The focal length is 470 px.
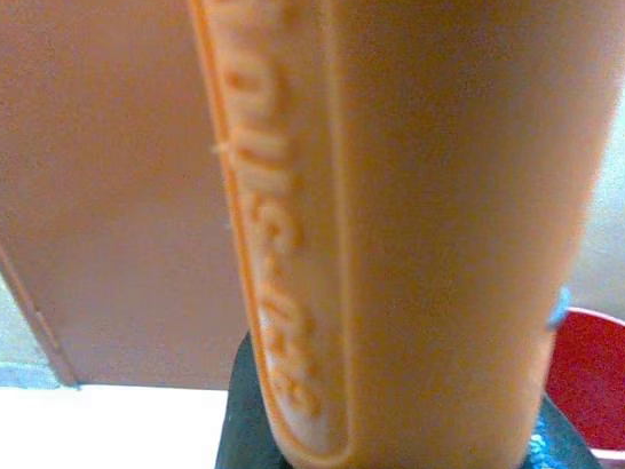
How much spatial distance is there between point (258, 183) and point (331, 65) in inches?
0.67

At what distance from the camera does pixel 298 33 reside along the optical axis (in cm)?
4.4

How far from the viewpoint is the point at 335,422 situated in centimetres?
6.3

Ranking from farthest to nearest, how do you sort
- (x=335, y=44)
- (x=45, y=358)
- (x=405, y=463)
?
1. (x=45, y=358)
2. (x=405, y=463)
3. (x=335, y=44)

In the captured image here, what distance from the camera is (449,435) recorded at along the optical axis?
0.060 m

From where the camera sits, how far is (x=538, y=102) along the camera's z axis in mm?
43

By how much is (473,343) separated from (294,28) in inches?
1.58

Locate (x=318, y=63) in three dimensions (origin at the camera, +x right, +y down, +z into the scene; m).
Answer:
(0.001, -0.017, 0.044)

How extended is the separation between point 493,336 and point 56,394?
3.917 ft

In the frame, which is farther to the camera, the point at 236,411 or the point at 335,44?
the point at 236,411

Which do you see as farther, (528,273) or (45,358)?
(45,358)

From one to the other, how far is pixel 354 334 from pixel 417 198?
1.9 cm

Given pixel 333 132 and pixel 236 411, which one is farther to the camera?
pixel 236 411

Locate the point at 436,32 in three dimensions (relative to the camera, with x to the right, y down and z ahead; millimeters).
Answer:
(11, -18, 40)

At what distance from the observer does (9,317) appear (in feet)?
3.106

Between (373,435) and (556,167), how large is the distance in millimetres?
41

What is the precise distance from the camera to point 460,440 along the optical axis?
6.0cm

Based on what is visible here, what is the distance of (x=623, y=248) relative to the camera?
2.173 feet

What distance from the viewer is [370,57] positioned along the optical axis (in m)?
0.042

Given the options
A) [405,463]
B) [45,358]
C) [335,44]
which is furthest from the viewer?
[45,358]

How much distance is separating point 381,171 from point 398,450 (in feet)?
0.128

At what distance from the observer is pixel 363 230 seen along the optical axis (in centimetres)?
5.0

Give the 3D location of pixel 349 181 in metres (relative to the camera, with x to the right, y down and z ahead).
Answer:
(0.004, -0.006, 0.048)
